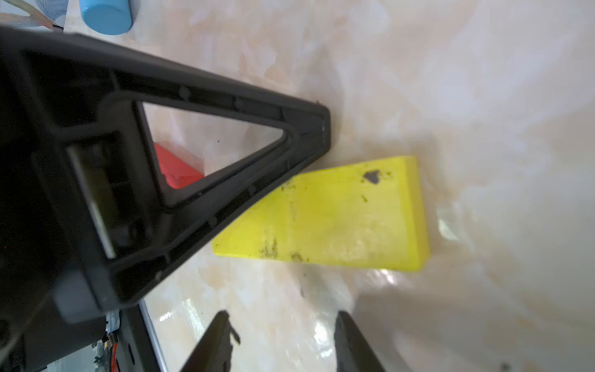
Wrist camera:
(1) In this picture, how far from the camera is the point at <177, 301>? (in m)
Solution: Around 0.175m.
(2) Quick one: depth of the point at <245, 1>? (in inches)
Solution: Depth: 4.7in.
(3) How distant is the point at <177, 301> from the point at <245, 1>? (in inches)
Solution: Looks like 6.6in.
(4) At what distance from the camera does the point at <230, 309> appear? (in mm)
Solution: About 142mm.
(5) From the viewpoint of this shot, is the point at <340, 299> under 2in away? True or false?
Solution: False
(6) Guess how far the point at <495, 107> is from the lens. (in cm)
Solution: The depth is 7.0cm.
